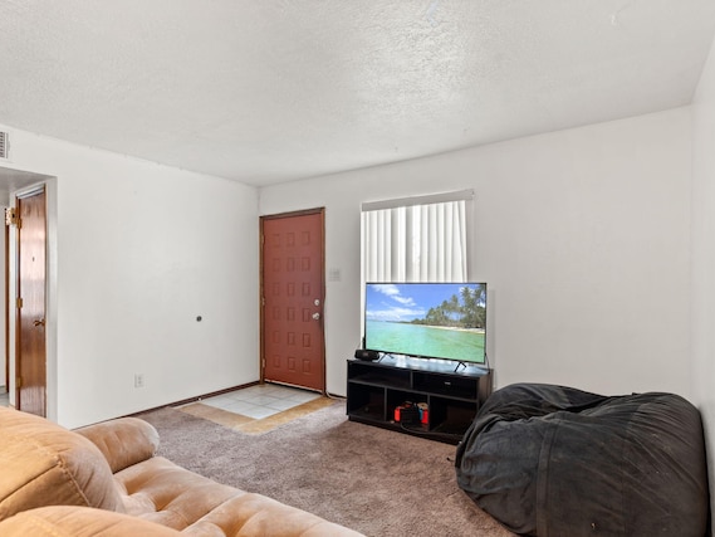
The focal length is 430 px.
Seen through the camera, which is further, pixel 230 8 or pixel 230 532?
pixel 230 8

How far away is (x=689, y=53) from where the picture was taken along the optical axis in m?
2.22

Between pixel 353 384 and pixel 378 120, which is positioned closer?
pixel 378 120

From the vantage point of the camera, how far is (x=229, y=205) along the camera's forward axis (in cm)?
495

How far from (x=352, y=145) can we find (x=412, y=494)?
2.69m

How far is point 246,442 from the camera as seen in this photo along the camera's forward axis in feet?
10.9

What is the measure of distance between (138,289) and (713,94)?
14.5 feet

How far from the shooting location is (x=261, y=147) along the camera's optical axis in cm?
372

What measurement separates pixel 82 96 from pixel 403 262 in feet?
9.39

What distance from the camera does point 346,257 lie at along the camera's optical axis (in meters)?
4.59

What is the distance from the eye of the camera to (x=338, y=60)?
2247 mm

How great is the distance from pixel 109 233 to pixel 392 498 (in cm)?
327

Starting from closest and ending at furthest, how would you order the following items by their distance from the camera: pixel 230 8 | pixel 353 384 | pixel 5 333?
1. pixel 230 8
2. pixel 353 384
3. pixel 5 333

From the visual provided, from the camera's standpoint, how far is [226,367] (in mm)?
4874

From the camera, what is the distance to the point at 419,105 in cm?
285

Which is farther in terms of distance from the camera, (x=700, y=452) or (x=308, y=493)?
(x=308, y=493)

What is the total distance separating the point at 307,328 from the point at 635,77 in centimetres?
371

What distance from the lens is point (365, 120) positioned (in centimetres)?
310

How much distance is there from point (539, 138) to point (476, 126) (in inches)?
23.2

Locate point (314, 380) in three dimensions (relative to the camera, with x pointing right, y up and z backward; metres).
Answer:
(-0.49, -1.27, -4.82)

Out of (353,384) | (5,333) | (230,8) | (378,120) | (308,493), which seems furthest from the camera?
(5,333)

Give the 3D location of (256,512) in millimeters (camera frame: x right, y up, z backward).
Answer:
(-330, -799, -1392)

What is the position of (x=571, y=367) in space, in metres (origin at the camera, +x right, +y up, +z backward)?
(1.63, -0.76, -3.29)
